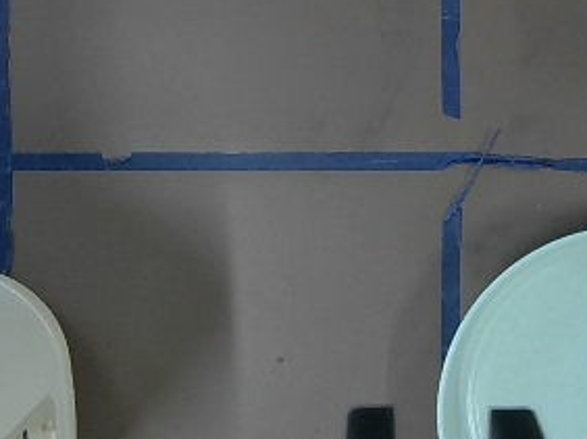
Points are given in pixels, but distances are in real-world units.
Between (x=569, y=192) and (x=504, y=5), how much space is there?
0.350ft

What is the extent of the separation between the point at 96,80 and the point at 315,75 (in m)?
0.119

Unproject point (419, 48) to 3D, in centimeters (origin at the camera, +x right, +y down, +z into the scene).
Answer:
(6.7, -9.1, 50.6)

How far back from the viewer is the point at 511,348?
517 mm

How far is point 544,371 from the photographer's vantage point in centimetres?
51.8

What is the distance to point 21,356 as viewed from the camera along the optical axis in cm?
47.9

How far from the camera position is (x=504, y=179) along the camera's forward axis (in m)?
0.512

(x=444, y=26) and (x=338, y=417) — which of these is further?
(x=338, y=417)

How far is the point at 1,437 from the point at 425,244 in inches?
9.01

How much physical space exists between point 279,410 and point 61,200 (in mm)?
167

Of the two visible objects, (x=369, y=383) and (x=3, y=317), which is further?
(x=369, y=383)

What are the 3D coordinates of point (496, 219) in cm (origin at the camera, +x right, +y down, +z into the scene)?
(11.0, 0.0, 51.7)

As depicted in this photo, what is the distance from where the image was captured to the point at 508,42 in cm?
49.9

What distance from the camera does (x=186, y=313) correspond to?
54.7 cm

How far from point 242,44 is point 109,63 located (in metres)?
0.074

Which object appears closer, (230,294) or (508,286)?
(508,286)

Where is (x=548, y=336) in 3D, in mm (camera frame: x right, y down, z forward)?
(136, 62, 514)

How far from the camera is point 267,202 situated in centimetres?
53.0

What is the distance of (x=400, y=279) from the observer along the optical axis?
529 millimetres

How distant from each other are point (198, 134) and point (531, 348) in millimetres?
213

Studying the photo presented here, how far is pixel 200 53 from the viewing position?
520 millimetres
